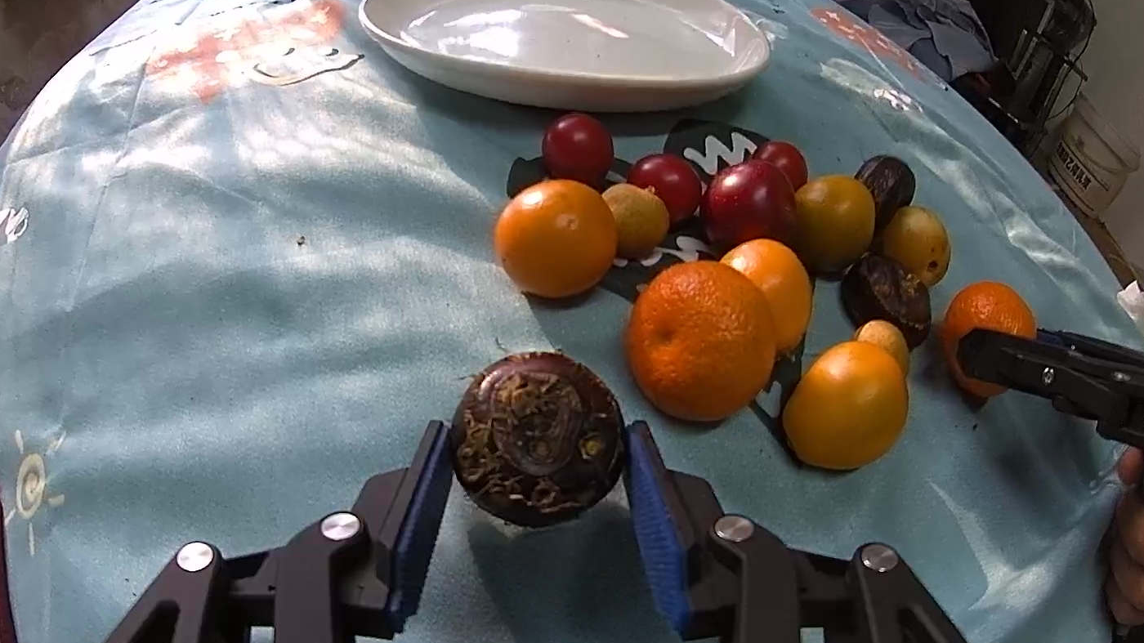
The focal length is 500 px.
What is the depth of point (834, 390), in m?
0.122
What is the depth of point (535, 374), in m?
0.116
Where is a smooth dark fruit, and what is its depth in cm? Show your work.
Pixel: (537, 426)
Opposite edges: (534, 352), (542, 526)
Apparent span = √((542 − 534)² + (526 − 352)²) = 174 px
True span ≈ 4.1 cm
Depth = focal length × true span ÷ apparent span = 500 × 4.1 ÷ 174 = 11.8 cm
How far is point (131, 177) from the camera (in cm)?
19.0
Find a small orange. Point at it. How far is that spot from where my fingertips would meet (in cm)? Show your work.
Where the fingertips would meet: pixel (534, 435), depth ≈ 13.1 cm
Small orange: pixel (700, 333), depth ≈ 12.5 cm
Ahead = object depth − fingertip depth = 12.5 − 13.1 = -0.6 cm
Right of the fingertips ≈ 4.3 cm
Down from the fingertips ≈ -2.7 cm
Total distance = √(ahead² + right² + down²) = √((-0.6)² + 4.3² + (-2.7)²) = 5.1 cm
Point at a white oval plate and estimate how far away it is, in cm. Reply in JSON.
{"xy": [565, 31], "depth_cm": 29.7}
